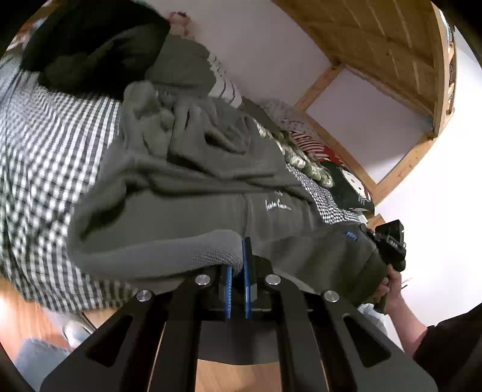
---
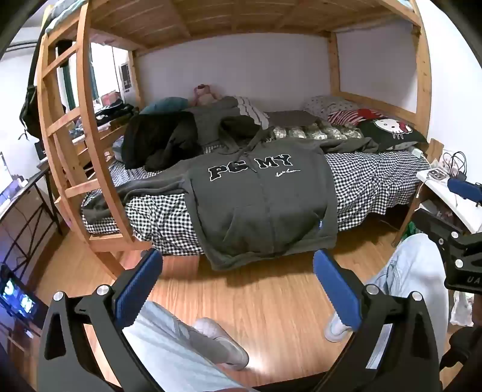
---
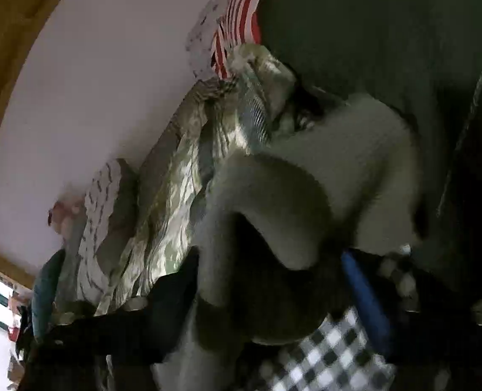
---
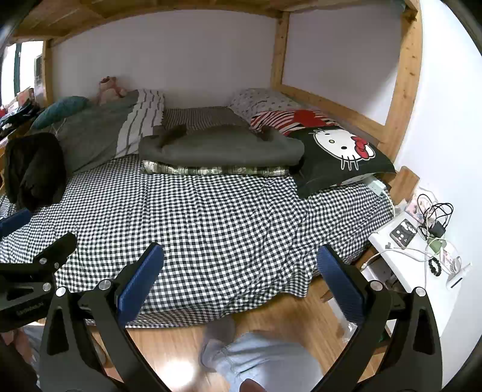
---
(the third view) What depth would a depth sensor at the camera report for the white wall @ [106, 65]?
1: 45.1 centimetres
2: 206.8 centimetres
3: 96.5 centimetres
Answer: 3
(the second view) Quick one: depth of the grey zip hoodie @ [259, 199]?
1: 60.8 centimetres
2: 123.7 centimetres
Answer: 1
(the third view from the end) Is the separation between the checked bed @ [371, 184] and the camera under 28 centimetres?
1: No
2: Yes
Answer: 1
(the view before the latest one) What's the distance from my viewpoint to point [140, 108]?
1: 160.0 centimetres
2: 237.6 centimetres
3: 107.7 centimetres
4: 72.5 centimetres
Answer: 3
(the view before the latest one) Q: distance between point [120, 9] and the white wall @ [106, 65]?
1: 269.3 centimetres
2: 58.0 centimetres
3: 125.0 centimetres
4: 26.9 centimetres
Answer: 4
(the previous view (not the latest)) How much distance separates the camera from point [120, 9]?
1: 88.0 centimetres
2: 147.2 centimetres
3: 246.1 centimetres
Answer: 1
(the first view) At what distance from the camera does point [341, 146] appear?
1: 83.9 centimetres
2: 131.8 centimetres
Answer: 2
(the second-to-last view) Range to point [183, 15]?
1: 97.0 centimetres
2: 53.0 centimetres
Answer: 1
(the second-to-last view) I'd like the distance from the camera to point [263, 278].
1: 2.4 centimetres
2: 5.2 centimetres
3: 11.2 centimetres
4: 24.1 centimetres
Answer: 3
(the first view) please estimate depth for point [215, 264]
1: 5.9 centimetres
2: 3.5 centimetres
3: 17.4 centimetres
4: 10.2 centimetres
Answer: 4
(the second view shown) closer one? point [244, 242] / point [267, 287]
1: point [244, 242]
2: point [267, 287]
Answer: 1
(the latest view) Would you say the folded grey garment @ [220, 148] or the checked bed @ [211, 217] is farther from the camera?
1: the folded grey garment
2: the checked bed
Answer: 1
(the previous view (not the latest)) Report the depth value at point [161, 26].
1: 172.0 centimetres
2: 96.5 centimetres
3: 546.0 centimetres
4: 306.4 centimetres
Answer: 2
